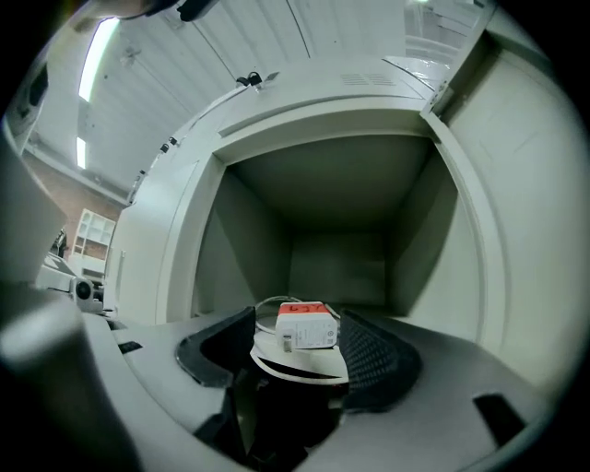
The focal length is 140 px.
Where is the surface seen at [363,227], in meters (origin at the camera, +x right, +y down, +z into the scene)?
(0.217, -0.032, 0.408)

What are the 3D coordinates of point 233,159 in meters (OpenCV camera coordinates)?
(-0.080, -0.103, 0.160)

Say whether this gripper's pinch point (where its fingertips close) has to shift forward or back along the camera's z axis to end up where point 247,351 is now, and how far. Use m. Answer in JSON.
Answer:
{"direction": "back", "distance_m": 0.032}

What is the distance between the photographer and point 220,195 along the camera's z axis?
20.4cm

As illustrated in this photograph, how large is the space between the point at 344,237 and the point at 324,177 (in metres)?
0.313

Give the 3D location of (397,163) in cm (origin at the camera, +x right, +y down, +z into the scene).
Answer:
(14.7, -10.5, 15.8)

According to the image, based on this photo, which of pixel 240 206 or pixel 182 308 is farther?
pixel 240 206

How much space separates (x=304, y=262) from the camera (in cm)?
49.5

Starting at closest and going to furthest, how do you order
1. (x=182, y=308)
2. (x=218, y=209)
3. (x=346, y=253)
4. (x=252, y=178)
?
(x=182, y=308) → (x=218, y=209) → (x=252, y=178) → (x=346, y=253)

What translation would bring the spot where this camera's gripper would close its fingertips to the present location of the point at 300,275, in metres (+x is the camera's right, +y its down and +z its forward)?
(0.027, 0.082, 0.380)

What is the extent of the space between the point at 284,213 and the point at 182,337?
0.350 metres

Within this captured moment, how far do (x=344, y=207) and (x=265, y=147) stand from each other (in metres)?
0.221

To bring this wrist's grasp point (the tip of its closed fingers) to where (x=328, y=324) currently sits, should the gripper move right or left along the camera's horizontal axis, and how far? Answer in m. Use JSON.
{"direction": "right", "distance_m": 0.041}

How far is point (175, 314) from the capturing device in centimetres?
10.6

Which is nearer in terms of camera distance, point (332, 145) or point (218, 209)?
point (332, 145)

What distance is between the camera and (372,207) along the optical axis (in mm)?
289

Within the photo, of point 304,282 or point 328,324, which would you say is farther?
point 304,282

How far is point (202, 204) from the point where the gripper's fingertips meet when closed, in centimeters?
14.2

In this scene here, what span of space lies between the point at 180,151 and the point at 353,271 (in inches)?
23.49

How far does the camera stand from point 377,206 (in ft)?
0.915

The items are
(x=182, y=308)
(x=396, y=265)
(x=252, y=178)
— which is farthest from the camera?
(x=396, y=265)

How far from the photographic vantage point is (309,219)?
0.404 m

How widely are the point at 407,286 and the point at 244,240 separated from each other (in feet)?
1.142

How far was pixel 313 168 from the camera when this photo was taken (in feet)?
0.612

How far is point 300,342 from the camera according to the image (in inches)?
4.44

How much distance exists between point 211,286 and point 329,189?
253 millimetres

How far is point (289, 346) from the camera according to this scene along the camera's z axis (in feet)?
0.365
